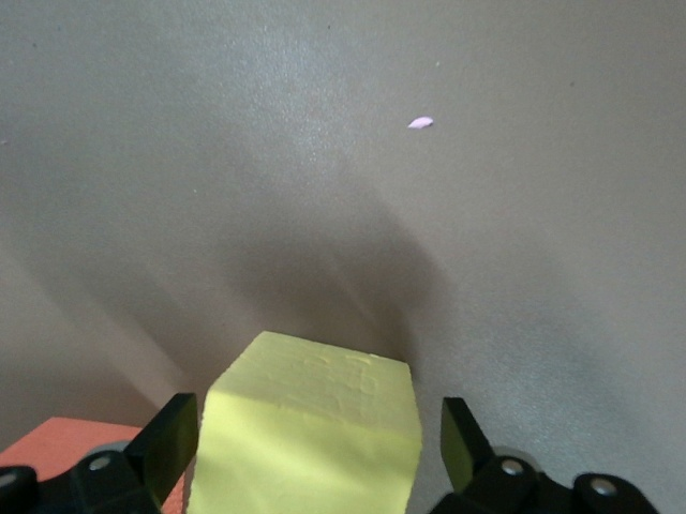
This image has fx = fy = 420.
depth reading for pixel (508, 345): 17 centimeters
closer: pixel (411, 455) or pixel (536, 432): Pixel (411, 455)
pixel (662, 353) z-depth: 17 centimeters
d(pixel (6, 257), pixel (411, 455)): 18 centimeters
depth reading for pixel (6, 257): 18 centimeters
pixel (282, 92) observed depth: 16 centimeters
